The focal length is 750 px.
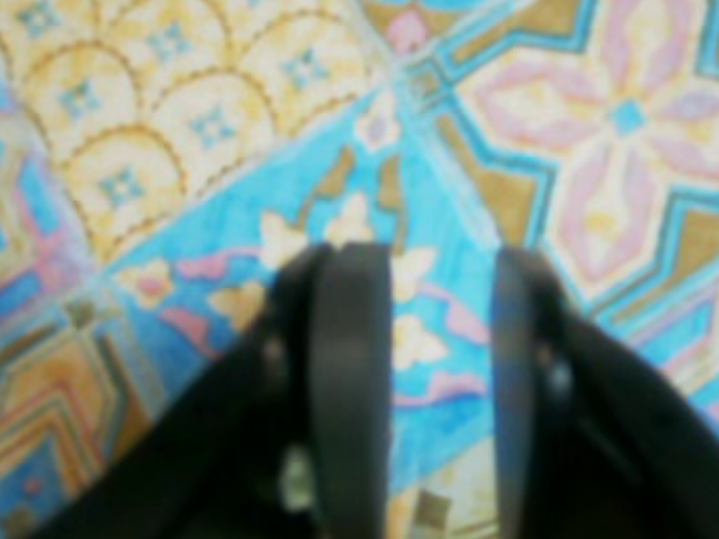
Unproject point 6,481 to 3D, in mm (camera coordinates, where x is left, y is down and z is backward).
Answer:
(87, 53, -189)

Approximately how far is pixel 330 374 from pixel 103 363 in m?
0.12

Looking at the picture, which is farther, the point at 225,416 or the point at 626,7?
the point at 626,7

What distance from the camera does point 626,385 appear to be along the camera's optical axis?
0.08 meters

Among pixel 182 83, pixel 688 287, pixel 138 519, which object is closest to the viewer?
pixel 138 519

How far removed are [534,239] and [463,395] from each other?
0.136 feet

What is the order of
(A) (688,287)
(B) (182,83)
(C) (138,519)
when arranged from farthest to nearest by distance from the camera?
(B) (182,83) → (A) (688,287) → (C) (138,519)

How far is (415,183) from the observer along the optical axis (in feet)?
0.62

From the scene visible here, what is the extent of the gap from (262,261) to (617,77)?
3.92 inches

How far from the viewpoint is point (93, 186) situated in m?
0.20

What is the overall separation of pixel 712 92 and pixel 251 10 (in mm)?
120

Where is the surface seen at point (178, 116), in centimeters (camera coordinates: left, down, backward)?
(4.7, -3.9, -20.6)

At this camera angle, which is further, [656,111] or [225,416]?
[656,111]

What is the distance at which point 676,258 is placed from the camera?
0.17 m

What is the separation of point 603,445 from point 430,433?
9.9cm

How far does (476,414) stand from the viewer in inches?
6.77

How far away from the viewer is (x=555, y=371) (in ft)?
0.28

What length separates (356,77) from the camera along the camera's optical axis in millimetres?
199

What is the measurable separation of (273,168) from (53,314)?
0.07m

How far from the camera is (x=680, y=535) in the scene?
2.45 inches

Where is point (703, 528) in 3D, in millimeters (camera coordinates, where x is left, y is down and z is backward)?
(-30, 23, -61)

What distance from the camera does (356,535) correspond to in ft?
0.32
